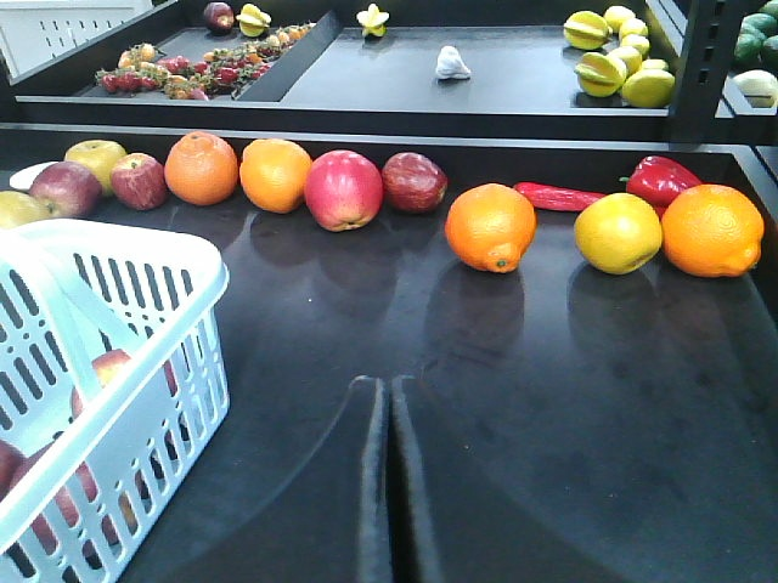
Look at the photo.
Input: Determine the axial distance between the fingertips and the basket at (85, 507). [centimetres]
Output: Around 17.0 cm forward.
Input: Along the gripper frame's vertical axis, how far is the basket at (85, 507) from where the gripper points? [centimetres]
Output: The gripper should go 17.4 cm down.
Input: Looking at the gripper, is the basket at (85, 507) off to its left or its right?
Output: My answer: left.
